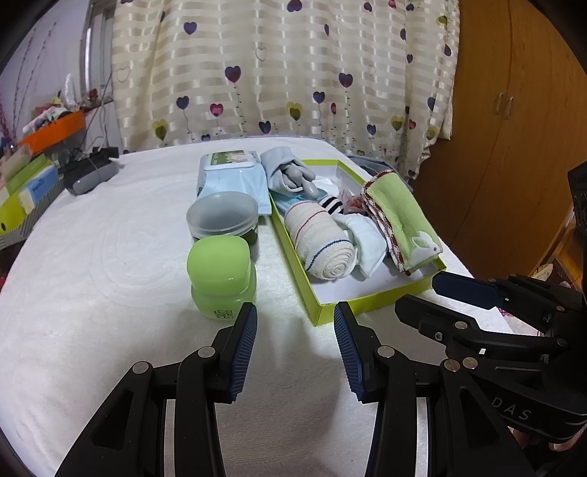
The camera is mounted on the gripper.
(1) what is distance of the spot at pixel (x=161, y=179) to the camera
A) 37.8 cm
B) 55.7 cm
Solution: A
(2) Could you check which is nearer to the camera, the spot at pixel (x=374, y=141) or the striped curtain located at (x=279, y=71)?
A) the striped curtain located at (x=279, y=71)
B) the spot at pixel (x=374, y=141)
Solution: A
(3) The spot at pixel (x=261, y=401): more than 30 cm from the lens or not?
A) No
B) Yes
Solution: A
(4) How much distance lies between the spot at pixel (x=146, y=272) and the striped curtain located at (x=279, y=71), point to point?
A) 74.2 cm
B) 122.8 cm
Solution: A
(5) How far is it from the spot at pixel (x=198, y=333) over to the spot at pixel (x=193, y=270)?
A) 18.9 cm
B) 10.8 cm
C) 6.2 cm
D) 3.5 cm
Solution: C
(6) Which is closer to the camera if you compare the spot at pixel (x=193, y=270) and the spot at pixel (x=126, y=277)?
A) the spot at pixel (x=193, y=270)
B) the spot at pixel (x=126, y=277)
Solution: A
